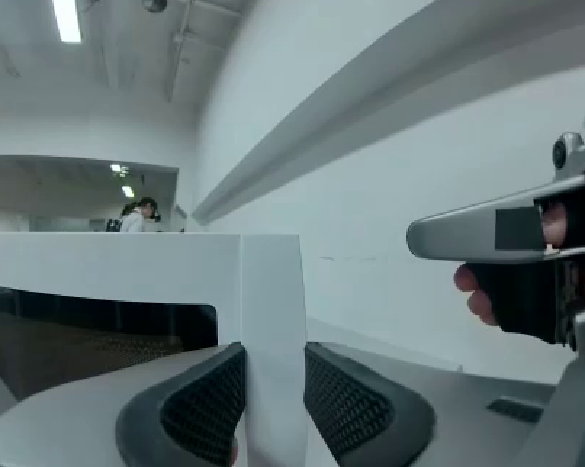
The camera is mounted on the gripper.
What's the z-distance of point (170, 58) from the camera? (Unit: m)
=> Roughly 1.880 meters.
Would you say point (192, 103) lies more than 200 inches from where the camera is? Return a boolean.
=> False
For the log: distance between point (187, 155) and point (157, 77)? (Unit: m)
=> ~1.110 meters
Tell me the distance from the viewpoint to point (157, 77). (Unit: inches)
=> 83.6 inches, roughly.
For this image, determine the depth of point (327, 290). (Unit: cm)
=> I'd estimate 76.7 centimeters.
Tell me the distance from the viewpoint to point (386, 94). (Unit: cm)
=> The camera is 57.3 centimeters from point (386, 94).
